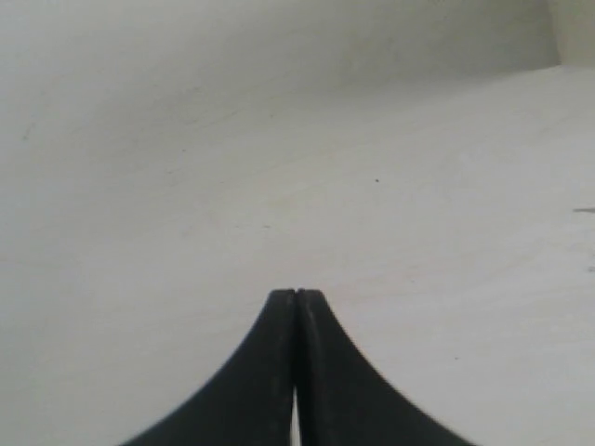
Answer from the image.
Depth reading at the spot at pixel (x=242, y=253), in cm? Reply in plain English.
The distance from the camera to the spot at pixel (x=242, y=253) is 26.9 cm.
Is the spot at pixel (x=223, y=40) more distant from the camera than 10 cm? Yes or no?
yes
Can you tell me which is farther away, the spot at pixel (x=27, y=330) or the spot at pixel (x=255, y=215)? Reply in plain English.
Between the spot at pixel (x=255, y=215) and the spot at pixel (x=27, y=330), the one that lies farther from the camera is the spot at pixel (x=27, y=330).
What's the distance from my viewpoint to the spot at pixel (x=588, y=297), in cm? Reply in plain English.
Measured from the camera, the spot at pixel (x=588, y=297) is 24.0 cm away.
